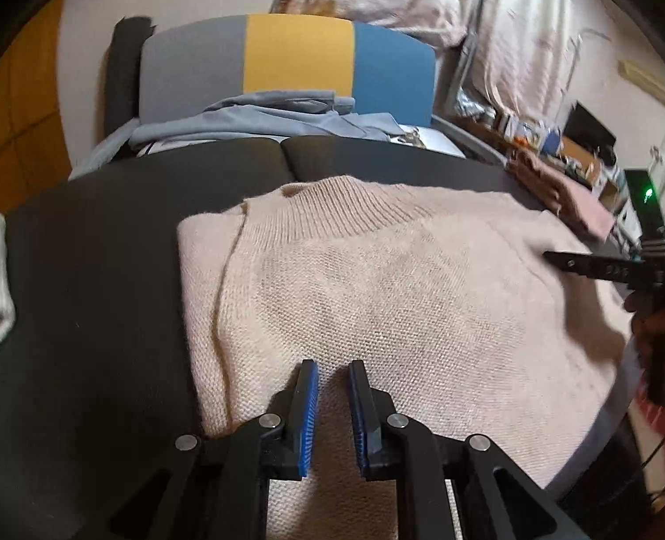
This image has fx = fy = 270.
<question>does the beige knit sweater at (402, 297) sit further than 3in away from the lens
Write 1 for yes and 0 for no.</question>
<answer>1</answer>
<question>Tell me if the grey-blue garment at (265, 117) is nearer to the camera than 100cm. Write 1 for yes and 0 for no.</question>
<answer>1</answer>
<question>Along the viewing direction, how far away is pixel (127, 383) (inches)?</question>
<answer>4.6</answer>
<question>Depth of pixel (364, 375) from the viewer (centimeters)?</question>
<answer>9.8</answer>
